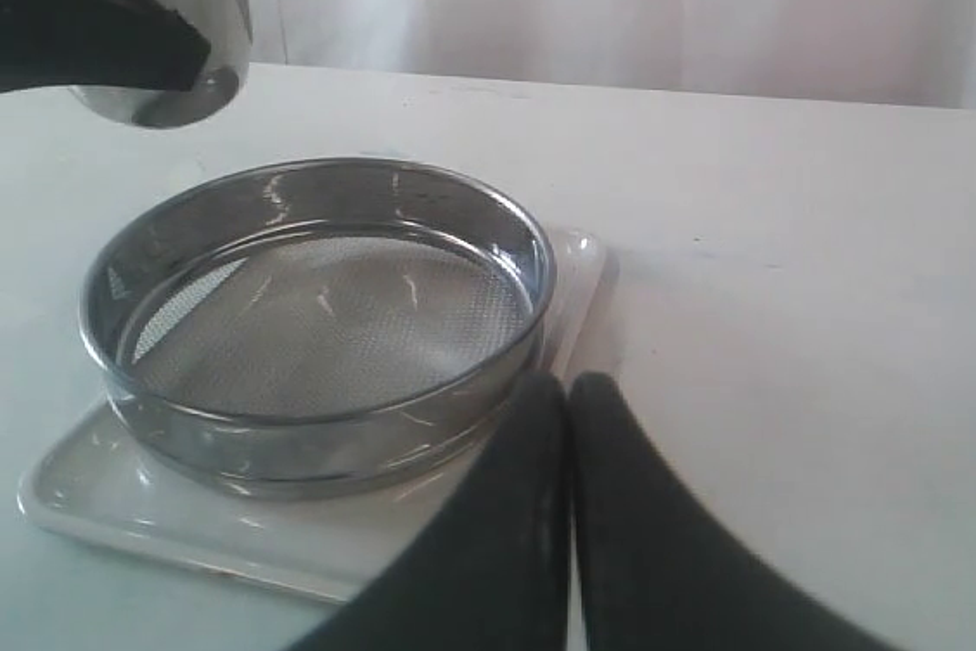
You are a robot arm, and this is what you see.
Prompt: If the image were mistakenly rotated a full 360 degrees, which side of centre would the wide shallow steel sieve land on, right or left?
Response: left

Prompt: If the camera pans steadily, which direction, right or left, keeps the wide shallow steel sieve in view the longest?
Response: left

